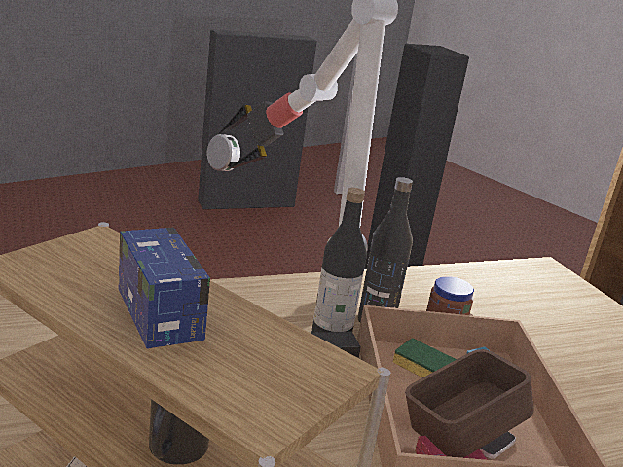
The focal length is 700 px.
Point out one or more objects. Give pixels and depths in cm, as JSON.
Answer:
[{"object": "can", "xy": [223, 152], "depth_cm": 162.7}, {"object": "sponge", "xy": [421, 358], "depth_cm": 124.9}, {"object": "box", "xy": [163, 287], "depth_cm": 66.6}, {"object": "bin", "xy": [466, 395], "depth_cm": 112.9}]

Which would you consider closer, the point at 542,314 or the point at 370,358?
the point at 370,358

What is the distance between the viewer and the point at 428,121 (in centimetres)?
260.4

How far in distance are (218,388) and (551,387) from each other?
715 mm

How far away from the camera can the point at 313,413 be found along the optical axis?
0.634 metres

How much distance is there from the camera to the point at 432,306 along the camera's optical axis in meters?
1.351

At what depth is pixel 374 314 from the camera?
4.292ft

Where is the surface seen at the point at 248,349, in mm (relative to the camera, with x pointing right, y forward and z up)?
(-64, 711, -118)

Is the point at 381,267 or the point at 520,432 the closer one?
the point at 520,432

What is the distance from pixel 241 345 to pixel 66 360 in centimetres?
30.1

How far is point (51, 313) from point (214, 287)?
18.6 centimetres

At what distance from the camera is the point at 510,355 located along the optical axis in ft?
4.416

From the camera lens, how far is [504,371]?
1100 mm

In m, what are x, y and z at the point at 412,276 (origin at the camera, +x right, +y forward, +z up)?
(0.231, 1.612, -0.099)

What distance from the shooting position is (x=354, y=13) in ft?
4.006

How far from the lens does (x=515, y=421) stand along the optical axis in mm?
1043

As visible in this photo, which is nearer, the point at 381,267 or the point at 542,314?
the point at 381,267

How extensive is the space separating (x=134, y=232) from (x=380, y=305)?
0.692 metres
